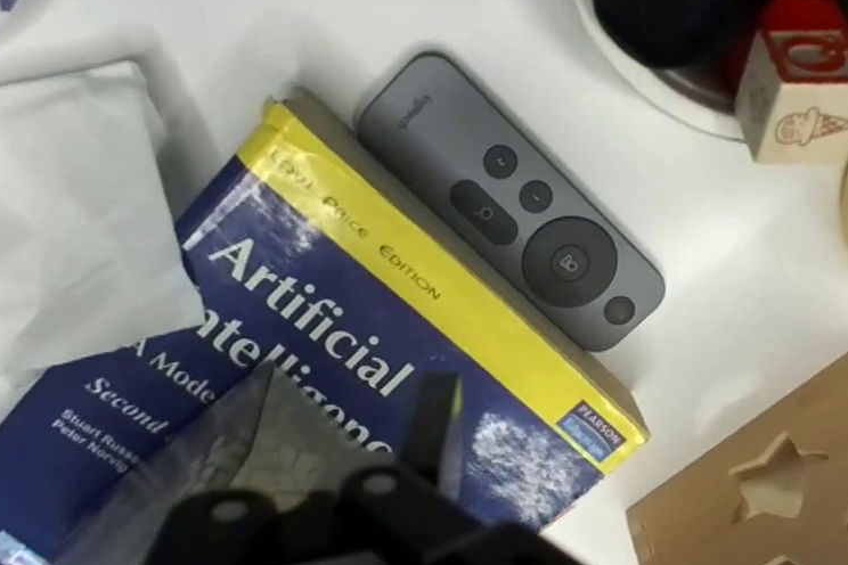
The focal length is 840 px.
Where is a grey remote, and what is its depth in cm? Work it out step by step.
Position in the image: (434, 131)
Opposite edges: (389, 84), (632, 327)
Size in pixels = sqrt((632 - 389)^2 + (327 - 84)^2) = 344 px
Actual size ≈ 13.9 cm
Distance from the camera = focal length * actual size / size in pixels = 840 * 13.9 / 344 = 33.9 cm
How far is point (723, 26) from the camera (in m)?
0.241
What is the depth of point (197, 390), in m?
0.309
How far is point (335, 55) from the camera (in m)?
0.309
